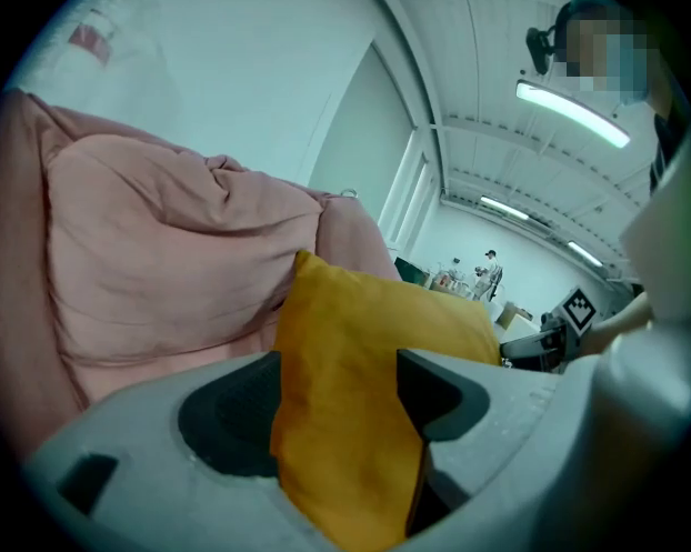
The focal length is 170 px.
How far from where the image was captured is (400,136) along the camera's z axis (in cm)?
177.9

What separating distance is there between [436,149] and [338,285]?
3.837 m

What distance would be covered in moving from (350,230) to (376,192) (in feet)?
6.287

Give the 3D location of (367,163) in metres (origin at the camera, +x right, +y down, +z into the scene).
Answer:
(0.229, -1.169, 1.534)

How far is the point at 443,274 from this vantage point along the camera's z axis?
2.725m

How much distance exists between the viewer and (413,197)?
3.120 metres

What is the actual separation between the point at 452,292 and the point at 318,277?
2.984 metres

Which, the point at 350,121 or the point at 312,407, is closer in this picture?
the point at 312,407

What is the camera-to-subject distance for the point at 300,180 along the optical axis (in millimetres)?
902

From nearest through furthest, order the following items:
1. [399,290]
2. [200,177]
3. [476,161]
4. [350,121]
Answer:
[200,177], [399,290], [350,121], [476,161]

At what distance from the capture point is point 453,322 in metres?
0.192

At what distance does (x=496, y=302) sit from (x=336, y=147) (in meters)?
5.346

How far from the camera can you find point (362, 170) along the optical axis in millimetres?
1536

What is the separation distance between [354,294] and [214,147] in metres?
0.832

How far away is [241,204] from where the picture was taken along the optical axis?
0.539 feet

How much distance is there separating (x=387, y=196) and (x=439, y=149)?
1.881 metres

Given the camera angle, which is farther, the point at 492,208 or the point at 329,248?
the point at 492,208

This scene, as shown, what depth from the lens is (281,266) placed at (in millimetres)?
223

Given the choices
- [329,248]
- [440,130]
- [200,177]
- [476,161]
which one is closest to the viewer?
[200,177]

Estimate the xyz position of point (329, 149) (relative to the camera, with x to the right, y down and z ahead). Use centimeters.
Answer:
(-12.2, -97.5, 109.3)

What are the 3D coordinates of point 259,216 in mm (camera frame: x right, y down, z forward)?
(-106, -74, 186)

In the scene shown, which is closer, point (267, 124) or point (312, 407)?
point (312, 407)

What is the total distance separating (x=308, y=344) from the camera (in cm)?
16.1
